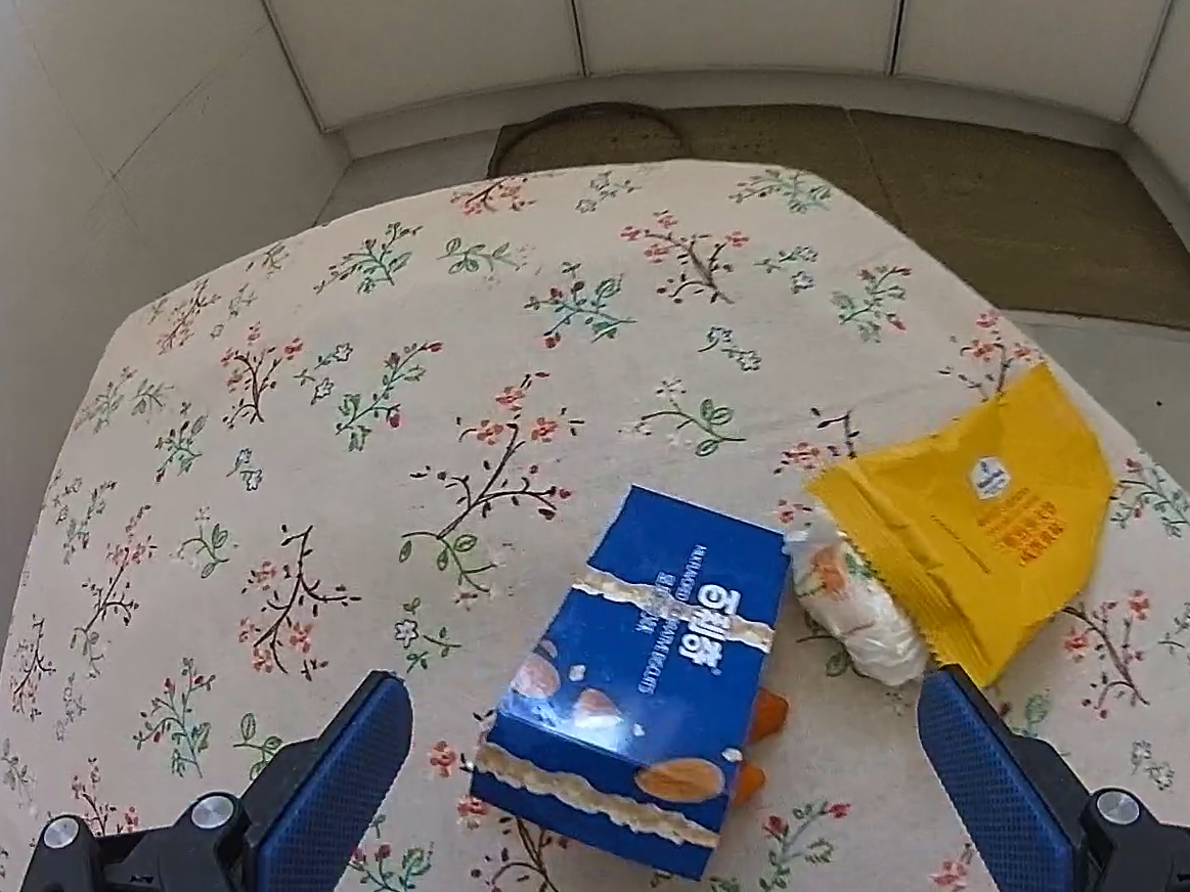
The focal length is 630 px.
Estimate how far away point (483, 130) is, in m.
0.768
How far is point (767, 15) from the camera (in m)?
0.594
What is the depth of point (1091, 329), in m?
0.558
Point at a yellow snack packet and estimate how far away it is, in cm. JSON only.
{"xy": [975, 521], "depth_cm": 18.2}
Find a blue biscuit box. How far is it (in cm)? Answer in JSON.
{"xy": [617, 732], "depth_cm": 13.2}
